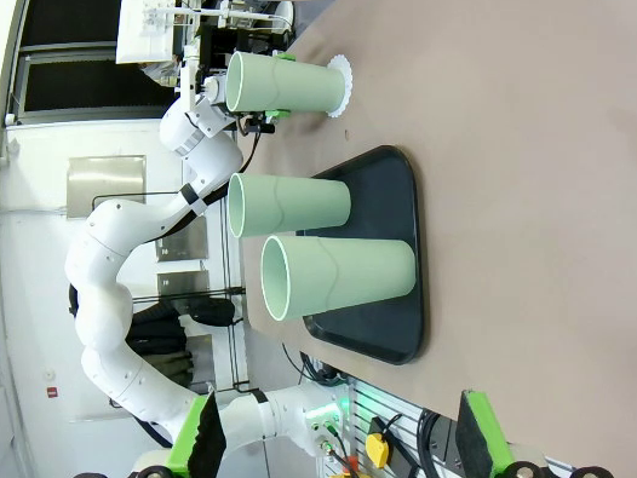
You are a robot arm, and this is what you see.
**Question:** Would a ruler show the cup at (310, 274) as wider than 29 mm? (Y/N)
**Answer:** Y

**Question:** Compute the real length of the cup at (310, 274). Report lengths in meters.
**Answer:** Around 0.171 m, longest side.

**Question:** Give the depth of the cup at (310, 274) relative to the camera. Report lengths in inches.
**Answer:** 16.4 in or so.

